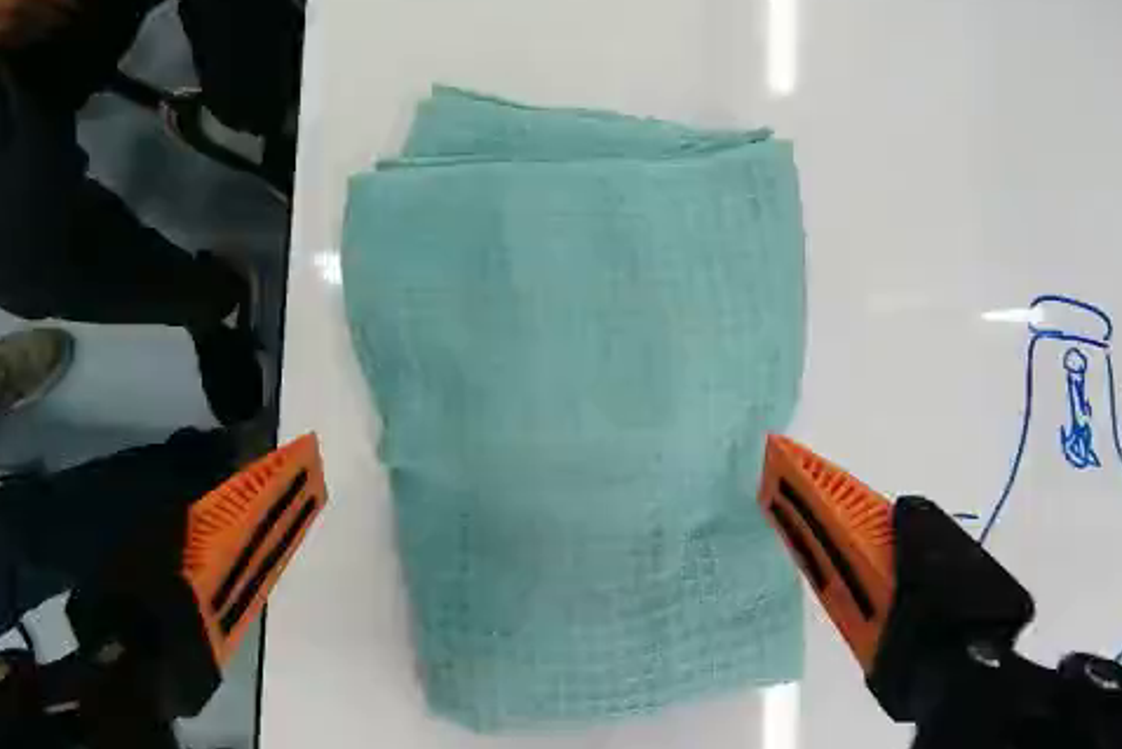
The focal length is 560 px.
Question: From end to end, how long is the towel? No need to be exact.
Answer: 24 cm.

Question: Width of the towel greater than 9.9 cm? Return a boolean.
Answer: True

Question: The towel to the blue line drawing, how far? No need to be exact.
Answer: 23 cm.

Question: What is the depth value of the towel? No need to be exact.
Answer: 22 cm.

